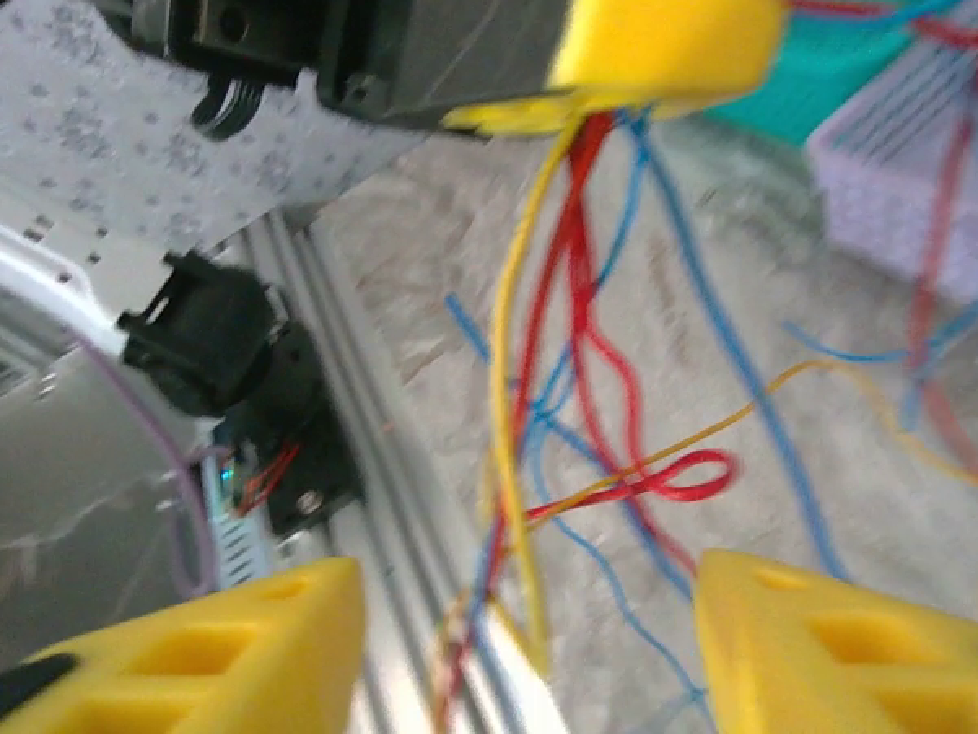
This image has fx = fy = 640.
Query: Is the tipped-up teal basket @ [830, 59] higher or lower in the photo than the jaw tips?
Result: higher
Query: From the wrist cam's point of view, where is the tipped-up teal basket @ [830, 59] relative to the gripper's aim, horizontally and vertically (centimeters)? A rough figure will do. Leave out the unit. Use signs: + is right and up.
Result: [17, 7]
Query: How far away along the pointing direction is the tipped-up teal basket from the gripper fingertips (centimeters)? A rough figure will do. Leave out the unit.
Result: 32
